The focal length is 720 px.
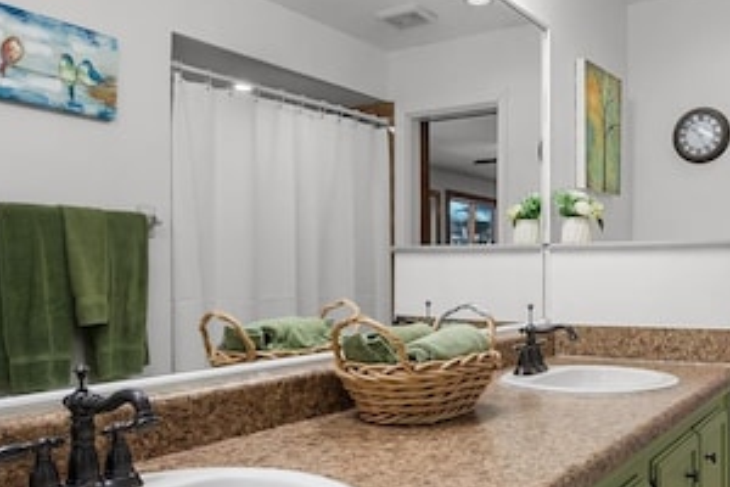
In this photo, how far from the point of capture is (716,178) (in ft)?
10.1

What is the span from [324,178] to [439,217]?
1.76ft

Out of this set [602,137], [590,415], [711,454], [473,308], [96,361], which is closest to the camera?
[96,361]

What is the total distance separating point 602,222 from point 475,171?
0.84m

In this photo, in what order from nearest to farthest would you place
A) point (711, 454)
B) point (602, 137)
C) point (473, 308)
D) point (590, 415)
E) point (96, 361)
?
point (96, 361), point (590, 415), point (711, 454), point (473, 308), point (602, 137)

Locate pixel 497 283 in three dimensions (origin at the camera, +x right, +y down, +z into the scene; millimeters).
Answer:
(439, 133, 2291)

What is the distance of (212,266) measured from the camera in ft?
4.34

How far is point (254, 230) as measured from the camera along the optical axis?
4.62ft

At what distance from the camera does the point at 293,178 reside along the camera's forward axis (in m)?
1.49

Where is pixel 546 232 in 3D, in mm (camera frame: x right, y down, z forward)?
(622, -35, 2378)

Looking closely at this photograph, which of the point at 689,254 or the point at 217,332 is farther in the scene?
the point at 689,254

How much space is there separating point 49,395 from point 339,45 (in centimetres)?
95

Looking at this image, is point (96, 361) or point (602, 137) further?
point (602, 137)

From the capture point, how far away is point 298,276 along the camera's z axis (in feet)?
4.96

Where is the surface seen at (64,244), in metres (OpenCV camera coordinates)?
(-0.43, 0.00, 1.08)

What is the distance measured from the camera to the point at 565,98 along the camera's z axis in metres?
2.62

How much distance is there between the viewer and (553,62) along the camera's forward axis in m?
2.55

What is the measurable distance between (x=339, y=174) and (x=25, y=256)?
0.74m

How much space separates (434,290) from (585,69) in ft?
4.36

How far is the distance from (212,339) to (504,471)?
1.95ft

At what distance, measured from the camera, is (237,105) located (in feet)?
4.51

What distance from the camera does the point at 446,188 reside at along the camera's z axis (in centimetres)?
205

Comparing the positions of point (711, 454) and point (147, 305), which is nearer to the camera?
point (147, 305)
